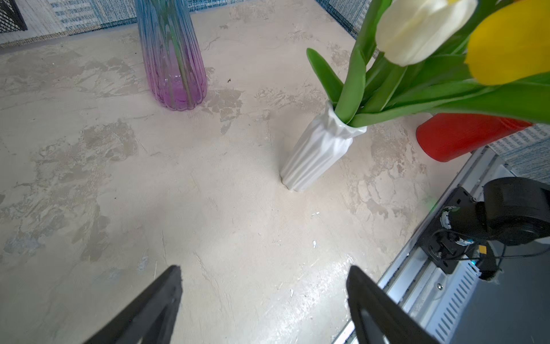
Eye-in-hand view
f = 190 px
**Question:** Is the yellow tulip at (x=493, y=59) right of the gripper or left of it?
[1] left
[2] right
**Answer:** 2

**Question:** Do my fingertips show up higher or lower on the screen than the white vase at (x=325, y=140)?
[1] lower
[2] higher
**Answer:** 1

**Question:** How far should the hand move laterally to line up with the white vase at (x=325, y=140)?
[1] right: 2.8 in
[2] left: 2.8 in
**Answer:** 1

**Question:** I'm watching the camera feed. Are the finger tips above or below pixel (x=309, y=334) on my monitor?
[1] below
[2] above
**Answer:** 2

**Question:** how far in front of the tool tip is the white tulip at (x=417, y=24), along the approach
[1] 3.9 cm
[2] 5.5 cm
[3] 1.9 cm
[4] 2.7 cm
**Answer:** 2

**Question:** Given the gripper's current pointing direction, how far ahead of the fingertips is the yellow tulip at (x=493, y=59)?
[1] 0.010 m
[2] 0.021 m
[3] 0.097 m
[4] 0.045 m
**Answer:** 4

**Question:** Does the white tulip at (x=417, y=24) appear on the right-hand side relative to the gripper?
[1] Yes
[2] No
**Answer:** 1

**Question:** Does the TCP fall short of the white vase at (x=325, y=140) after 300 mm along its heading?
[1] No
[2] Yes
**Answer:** 1

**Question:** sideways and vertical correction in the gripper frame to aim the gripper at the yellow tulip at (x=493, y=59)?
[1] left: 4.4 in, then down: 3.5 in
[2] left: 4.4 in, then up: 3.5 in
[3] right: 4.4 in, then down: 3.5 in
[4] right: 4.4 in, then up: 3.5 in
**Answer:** 4

